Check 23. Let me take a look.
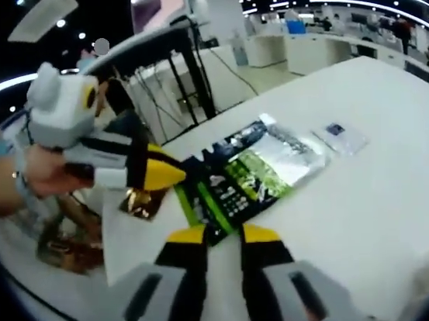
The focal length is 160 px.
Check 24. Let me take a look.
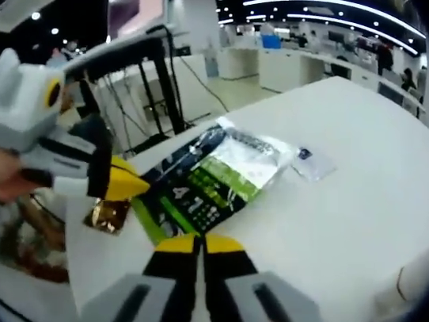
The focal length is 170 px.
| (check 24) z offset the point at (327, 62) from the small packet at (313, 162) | 188.1 cm |
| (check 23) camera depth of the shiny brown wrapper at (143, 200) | 17.9 cm |
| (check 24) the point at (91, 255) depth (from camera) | 12.1 cm |
